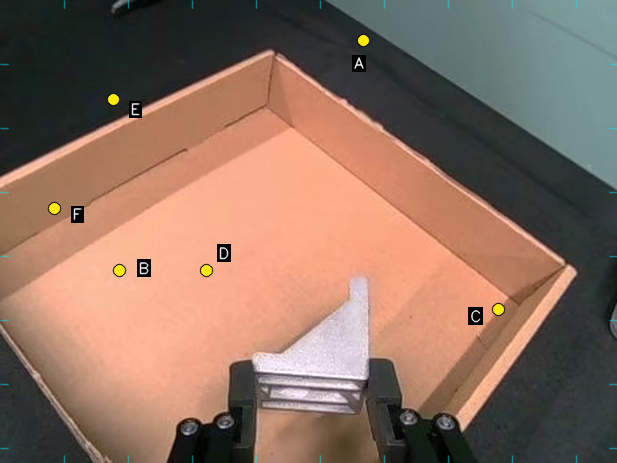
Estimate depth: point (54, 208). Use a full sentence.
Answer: Relative to the camera, point (54, 208) sits at a depth of 246 millimetres.
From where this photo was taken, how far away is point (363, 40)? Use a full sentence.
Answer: Looking through the camera, point (363, 40) is about 400 millimetres away.
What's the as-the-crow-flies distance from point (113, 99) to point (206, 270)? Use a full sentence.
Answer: Point (113, 99) and point (206, 270) sit about 136 millimetres from each other.
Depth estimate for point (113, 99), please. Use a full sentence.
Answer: The depth at point (113, 99) is 314 millimetres.
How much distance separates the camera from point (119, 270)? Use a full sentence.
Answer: From the viewpoint of this photo, point (119, 270) is 245 millimetres away.
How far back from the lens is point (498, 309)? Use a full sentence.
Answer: As far as I can tell, point (498, 309) is 280 millimetres from the camera.
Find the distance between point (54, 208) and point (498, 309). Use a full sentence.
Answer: Going straight from point (54, 208) to point (498, 309) covers 229 millimetres.
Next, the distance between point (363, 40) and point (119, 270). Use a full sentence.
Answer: The distance of point (363, 40) from point (119, 270) is about 262 millimetres.
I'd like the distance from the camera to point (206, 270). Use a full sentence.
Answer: In this image, the depth of point (206, 270) is roughly 255 millimetres.
